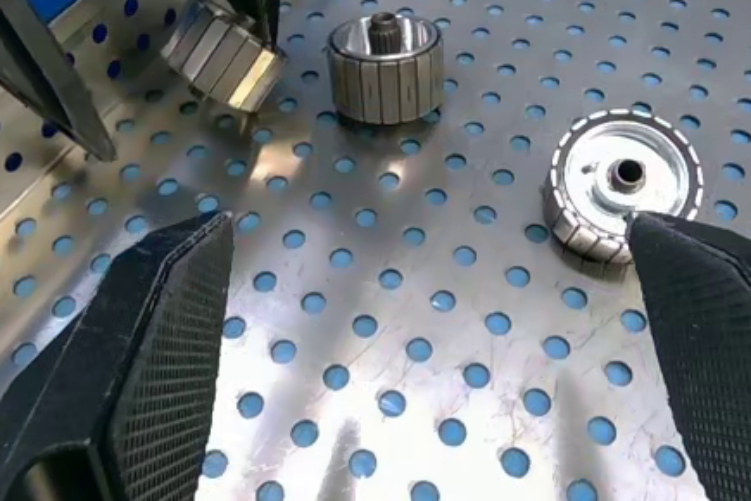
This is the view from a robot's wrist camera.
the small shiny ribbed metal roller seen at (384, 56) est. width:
1.4 inches
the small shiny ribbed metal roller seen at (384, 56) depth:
8.0 inches
